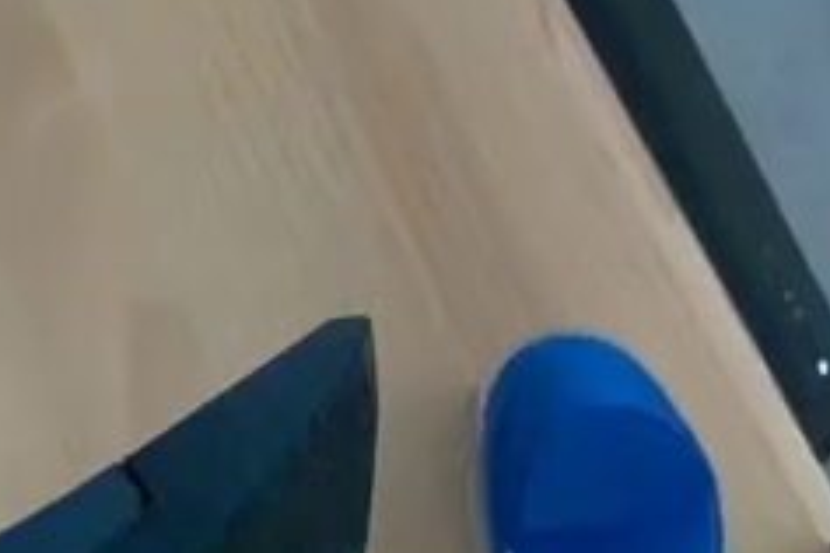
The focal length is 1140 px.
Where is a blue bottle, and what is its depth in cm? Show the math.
Location: (604, 523)
Edges: (487, 542), (724, 518)
Size in the image = √((724 − 487)² + (542 − 518)²) = 238 px
Actual size ≈ 4.1 cm
Distance from the camera = focal length × actual size ÷ size in the image = 1140 × 4.1 ÷ 238 = 19.6 cm
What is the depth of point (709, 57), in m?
1.372
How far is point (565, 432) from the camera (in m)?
0.193
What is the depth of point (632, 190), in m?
0.304
